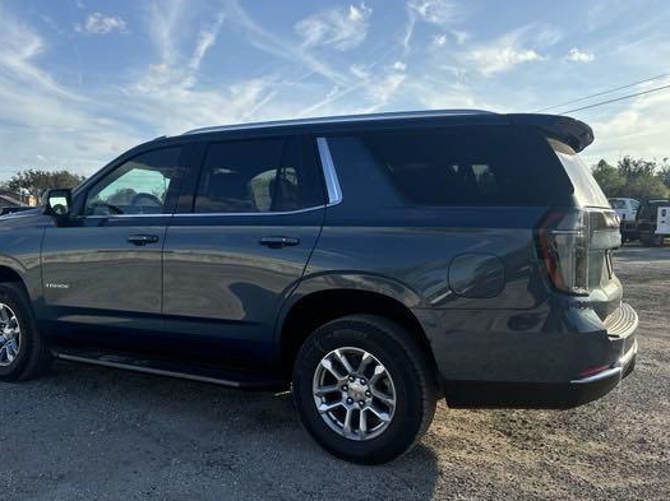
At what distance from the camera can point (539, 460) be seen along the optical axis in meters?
3.55

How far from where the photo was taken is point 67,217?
15.1ft

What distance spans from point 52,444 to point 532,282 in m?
3.01

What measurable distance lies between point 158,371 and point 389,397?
5.26ft

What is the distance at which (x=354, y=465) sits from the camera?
3.45 meters

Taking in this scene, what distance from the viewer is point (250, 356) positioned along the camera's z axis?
12.6 ft

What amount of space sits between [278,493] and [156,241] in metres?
1.91

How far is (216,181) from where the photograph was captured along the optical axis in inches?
162

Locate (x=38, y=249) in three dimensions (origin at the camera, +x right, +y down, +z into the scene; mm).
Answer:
(-2344, -10, 4695)

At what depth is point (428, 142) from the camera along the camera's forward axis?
11.4 ft

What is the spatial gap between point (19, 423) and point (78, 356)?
608 millimetres

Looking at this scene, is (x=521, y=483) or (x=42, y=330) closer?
(x=521, y=483)

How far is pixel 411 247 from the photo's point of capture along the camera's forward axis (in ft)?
10.8

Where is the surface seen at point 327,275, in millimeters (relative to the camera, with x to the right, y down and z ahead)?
(-45, 148, 3487)

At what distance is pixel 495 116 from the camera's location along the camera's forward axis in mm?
3345

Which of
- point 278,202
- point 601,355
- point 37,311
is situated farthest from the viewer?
point 37,311

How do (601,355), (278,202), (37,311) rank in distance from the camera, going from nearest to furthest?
(601,355)
(278,202)
(37,311)

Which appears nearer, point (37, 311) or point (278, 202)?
point (278, 202)

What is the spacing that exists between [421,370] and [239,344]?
1229 millimetres

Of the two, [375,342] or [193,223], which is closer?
[375,342]

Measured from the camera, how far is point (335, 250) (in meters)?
3.48

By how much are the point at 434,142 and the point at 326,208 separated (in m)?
0.74

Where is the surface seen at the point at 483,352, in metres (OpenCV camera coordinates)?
(0.77, 0.53, 3.14)
